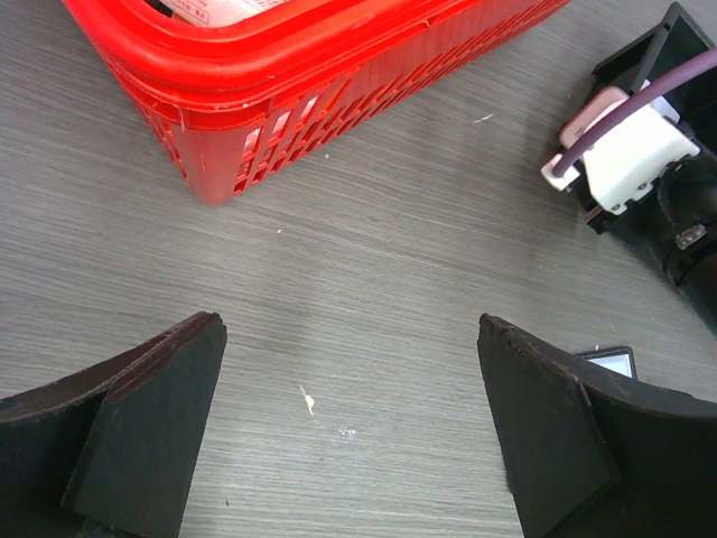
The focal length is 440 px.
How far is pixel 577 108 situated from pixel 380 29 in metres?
0.414

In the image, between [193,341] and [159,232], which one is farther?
[159,232]

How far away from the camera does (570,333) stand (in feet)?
1.316

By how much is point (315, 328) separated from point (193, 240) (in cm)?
10.7

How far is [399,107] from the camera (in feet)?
1.220

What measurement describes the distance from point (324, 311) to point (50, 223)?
188 mm

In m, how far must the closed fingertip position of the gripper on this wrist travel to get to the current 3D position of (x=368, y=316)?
0.192

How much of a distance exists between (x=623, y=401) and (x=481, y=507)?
328 mm

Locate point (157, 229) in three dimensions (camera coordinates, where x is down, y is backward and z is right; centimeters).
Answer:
(-2.9, -29.8, -13.8)

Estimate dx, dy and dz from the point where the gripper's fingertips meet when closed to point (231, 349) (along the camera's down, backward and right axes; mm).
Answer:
(36, -155, -86)

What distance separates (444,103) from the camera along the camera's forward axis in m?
0.388

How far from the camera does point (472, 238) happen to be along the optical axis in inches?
14.95

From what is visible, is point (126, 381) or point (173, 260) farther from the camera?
point (173, 260)

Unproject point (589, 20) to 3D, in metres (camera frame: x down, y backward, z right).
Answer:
(-0.266, -0.462, 0.245)

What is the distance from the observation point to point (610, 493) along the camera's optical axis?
0.240ft

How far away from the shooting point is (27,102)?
11.09 inches

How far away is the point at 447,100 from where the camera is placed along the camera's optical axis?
0.390 metres

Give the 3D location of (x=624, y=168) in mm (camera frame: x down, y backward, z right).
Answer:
(-63, -266, 162)

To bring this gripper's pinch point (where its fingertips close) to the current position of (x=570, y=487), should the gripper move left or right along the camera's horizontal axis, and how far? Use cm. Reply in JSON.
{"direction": "right", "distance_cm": 4.5}

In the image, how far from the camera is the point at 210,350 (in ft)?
0.441

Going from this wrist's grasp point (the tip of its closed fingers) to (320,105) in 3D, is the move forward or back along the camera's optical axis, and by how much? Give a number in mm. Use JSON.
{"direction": "forward", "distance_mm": 52}

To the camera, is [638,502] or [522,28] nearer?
[638,502]

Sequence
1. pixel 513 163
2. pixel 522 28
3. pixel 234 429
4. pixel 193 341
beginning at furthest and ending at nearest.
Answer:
pixel 513 163 > pixel 522 28 > pixel 234 429 > pixel 193 341

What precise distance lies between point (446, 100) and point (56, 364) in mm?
359

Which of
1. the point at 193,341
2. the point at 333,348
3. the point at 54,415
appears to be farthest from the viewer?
the point at 333,348

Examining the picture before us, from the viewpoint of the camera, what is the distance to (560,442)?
3.55 inches

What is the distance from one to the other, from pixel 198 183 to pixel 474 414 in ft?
0.895
